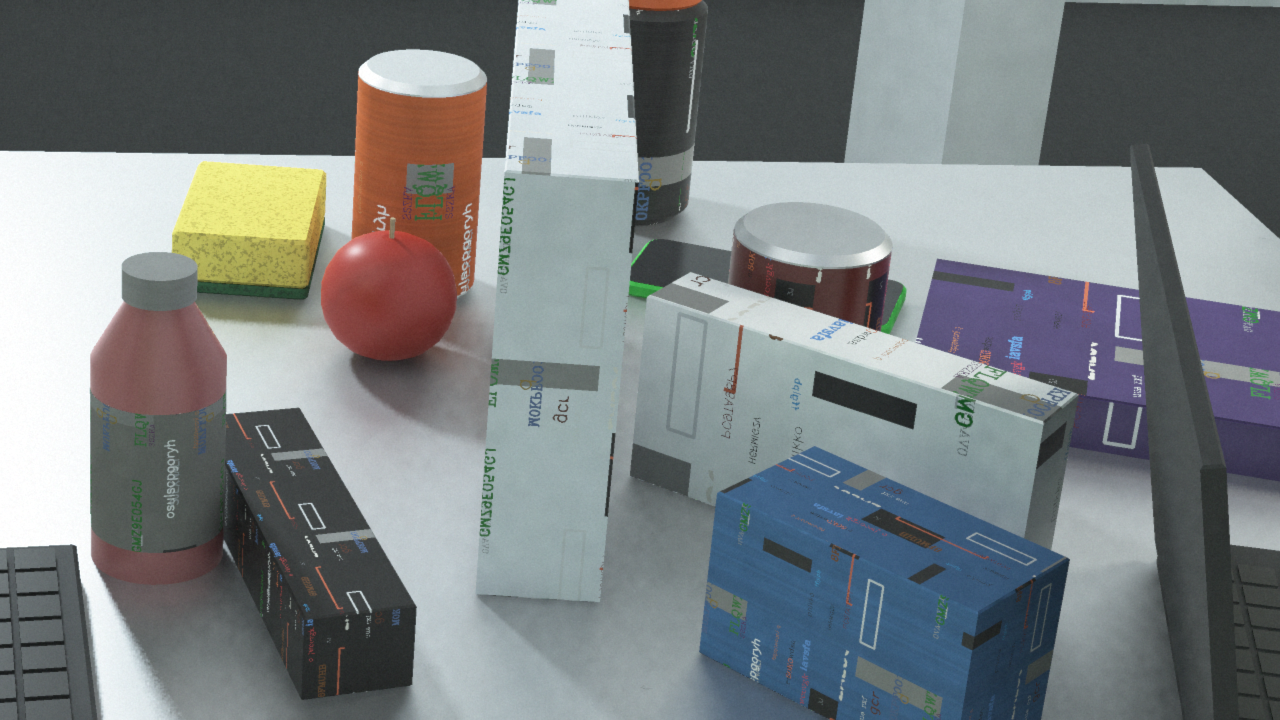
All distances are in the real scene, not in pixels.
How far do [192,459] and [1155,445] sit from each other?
398mm

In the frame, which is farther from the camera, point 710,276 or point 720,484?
point 710,276

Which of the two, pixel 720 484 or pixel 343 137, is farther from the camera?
pixel 343 137

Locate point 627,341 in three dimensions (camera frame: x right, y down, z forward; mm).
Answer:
(-6, -10, 1299)

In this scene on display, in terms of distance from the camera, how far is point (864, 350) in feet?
3.567

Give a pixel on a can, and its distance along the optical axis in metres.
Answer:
(421,152), 1.275 metres

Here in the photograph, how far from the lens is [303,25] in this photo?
14.650 feet

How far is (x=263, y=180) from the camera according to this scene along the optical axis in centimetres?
137.1

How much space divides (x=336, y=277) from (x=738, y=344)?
0.752 ft

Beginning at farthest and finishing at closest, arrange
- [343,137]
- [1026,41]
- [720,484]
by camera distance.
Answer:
[343,137] > [1026,41] > [720,484]

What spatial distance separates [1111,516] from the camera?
1.166 m

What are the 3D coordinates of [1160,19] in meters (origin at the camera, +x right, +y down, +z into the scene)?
(1.034, -0.677, 4.987)

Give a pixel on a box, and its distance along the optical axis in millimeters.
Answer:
(313,560), 990 millimeters

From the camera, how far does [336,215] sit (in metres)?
1.423

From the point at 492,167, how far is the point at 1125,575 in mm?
546

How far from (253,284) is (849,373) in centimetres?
37.3

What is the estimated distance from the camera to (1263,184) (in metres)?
4.137

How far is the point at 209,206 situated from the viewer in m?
1.329

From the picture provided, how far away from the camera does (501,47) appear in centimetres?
445.0
